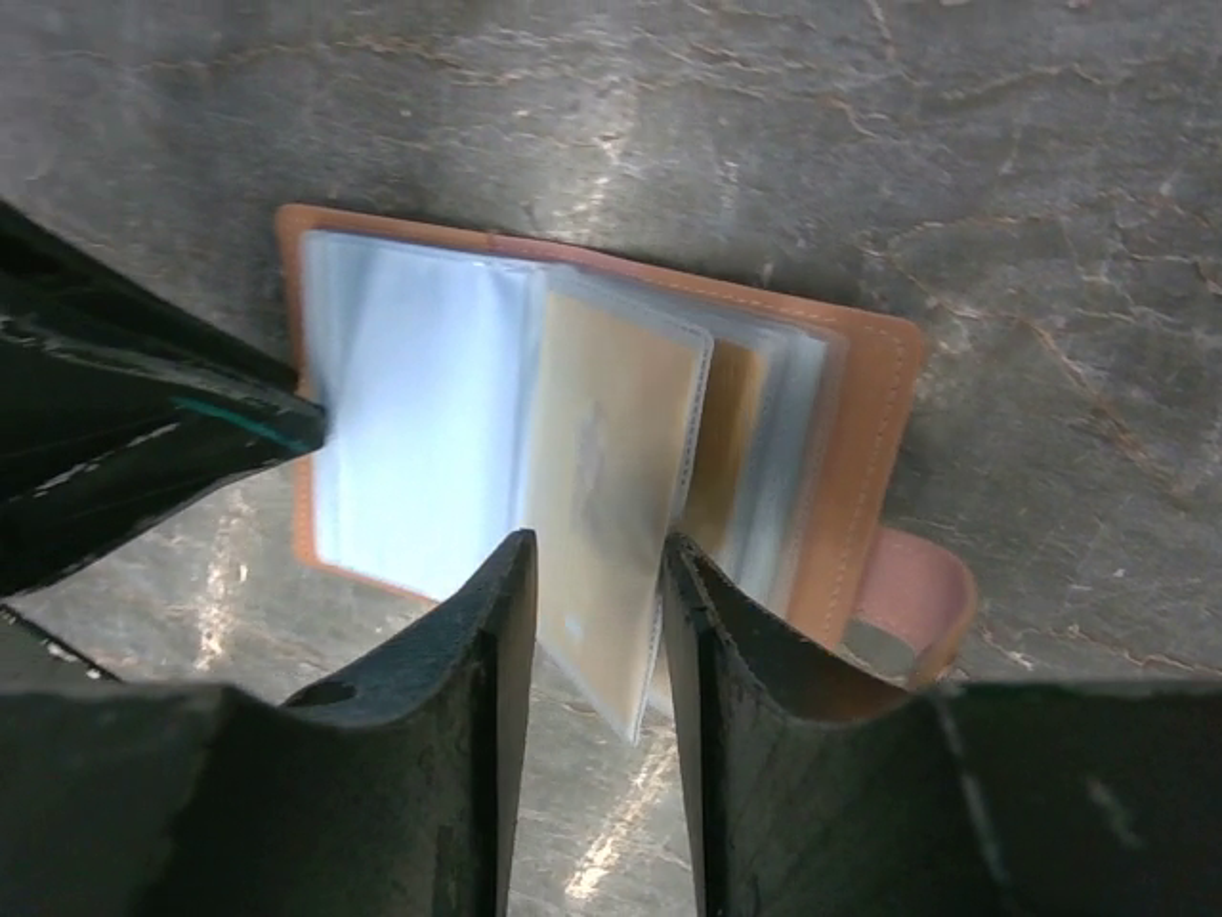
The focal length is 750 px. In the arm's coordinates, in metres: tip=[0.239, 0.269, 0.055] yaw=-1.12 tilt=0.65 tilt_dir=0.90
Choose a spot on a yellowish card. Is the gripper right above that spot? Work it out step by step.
Yellowish card: pixel (610, 449)
Going straight down, the gripper lands at: (626, 512)
Error right in the picture ≈ -0.005 m
Error up in the picture ≈ 0.013 m
Picture right, in the arm's axes = (cos(yaw), sin(yaw)) = (cos(-1.12), sin(-1.12)) = (0.436, -0.900)
Picture up, in the arm's axes = (-sin(yaw), cos(yaw)) = (0.900, 0.436)
Move = error right × picture right + error up × picture up = -0.005 × (0.436, -0.900) + 0.013 × (0.900, 0.436) = (0.010, 0.010) m
New position = tip + move = (0.239, 0.269) + (0.010, 0.010) = (0.249, 0.279) m
Distance to move = √(0.010² + 0.010²) = 0.014 m
Lined up (within 0.02 m)? 0.014 < 0.02, so yes
